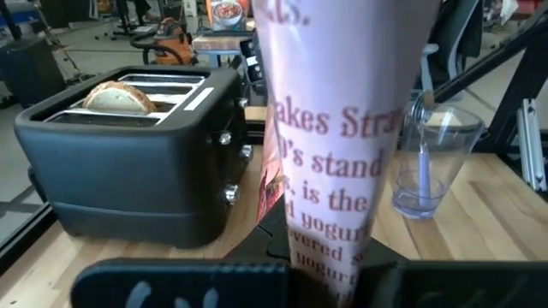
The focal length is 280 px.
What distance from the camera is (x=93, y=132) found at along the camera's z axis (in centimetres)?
28.0

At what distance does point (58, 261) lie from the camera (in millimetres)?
342

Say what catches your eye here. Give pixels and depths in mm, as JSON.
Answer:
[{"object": "narrow side panel", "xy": [330, 256], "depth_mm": 55}, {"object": "bagel", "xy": [112, 97], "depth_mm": 345}]

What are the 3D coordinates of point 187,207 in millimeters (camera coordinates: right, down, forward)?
(-100, 59, 316)

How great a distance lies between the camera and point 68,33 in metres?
4.944

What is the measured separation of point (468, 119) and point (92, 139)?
429 millimetres

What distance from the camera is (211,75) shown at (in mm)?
432

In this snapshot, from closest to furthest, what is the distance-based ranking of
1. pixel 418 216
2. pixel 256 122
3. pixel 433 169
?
pixel 433 169, pixel 418 216, pixel 256 122

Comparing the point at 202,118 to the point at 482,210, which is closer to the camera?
the point at 202,118

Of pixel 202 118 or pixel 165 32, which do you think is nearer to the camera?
pixel 202 118

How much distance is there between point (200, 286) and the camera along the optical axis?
0.036 meters

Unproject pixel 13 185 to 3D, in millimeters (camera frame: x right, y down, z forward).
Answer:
(-1763, 195, 1843)

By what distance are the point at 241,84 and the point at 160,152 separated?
0.210 meters

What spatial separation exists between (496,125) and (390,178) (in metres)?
0.241

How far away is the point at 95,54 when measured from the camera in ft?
14.033

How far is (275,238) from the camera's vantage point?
6.8cm

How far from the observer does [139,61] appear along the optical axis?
3967 millimetres

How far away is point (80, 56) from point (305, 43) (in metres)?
5.334
